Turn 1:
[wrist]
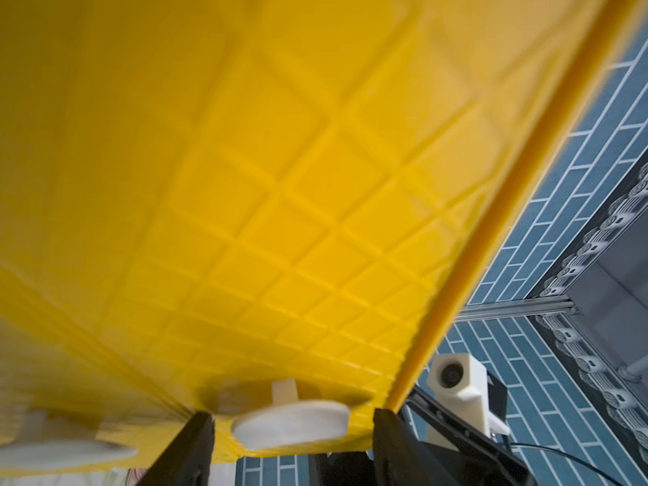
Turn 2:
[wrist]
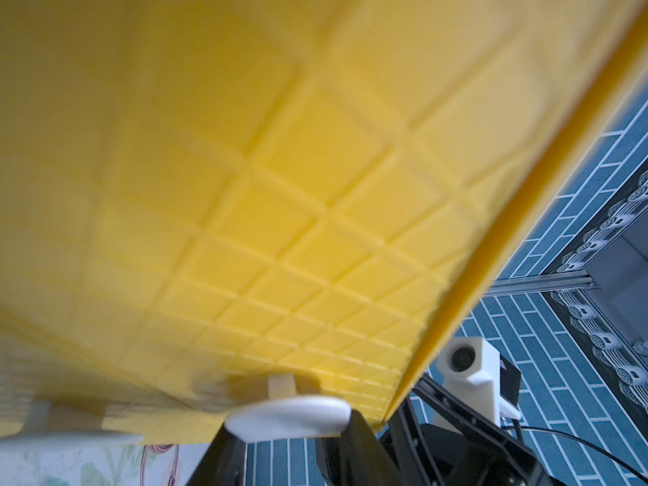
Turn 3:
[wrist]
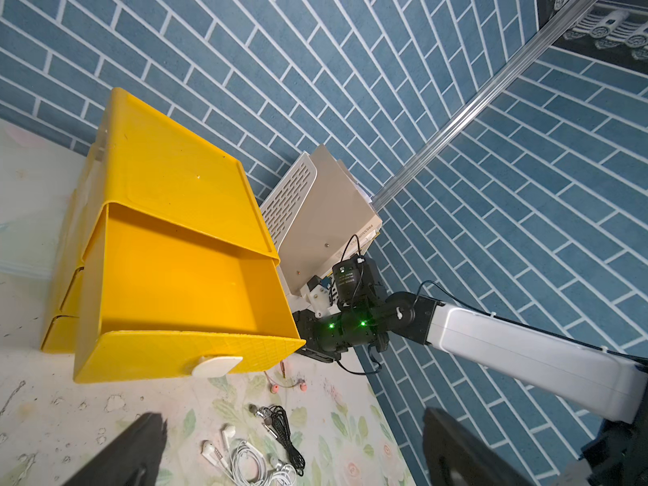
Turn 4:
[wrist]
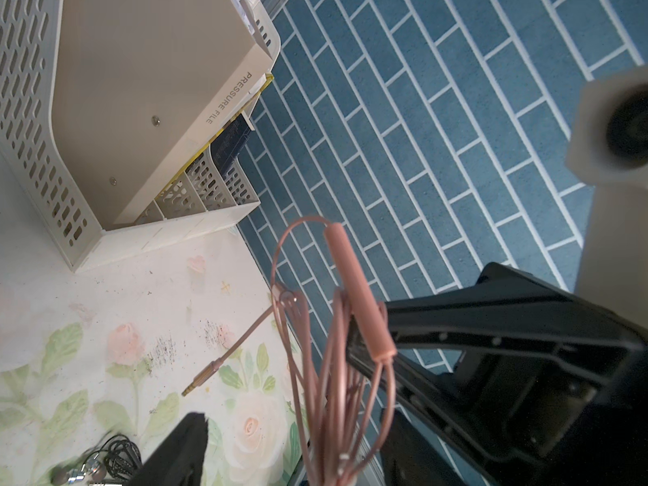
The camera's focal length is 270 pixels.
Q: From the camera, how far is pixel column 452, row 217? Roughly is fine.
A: 51 cm
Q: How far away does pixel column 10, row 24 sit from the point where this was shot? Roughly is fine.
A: 24 cm
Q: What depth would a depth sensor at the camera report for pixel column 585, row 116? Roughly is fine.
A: 11 cm
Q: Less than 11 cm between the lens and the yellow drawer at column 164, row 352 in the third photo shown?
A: No
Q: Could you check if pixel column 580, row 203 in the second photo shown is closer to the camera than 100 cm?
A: Yes
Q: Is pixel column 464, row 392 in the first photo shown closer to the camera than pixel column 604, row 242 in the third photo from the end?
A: Yes
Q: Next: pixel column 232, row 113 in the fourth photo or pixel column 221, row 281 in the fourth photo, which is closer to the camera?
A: Pixel column 232, row 113 in the fourth photo
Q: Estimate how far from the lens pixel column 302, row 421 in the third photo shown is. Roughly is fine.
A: 48 cm
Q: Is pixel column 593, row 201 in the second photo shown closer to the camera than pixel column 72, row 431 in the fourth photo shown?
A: No
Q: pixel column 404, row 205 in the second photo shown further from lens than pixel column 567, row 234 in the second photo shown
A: No
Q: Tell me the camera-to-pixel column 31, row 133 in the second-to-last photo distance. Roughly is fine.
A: 43 cm
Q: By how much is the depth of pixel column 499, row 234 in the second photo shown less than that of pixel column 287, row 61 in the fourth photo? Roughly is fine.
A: 51 cm
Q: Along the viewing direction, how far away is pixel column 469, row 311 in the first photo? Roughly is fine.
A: 85 cm
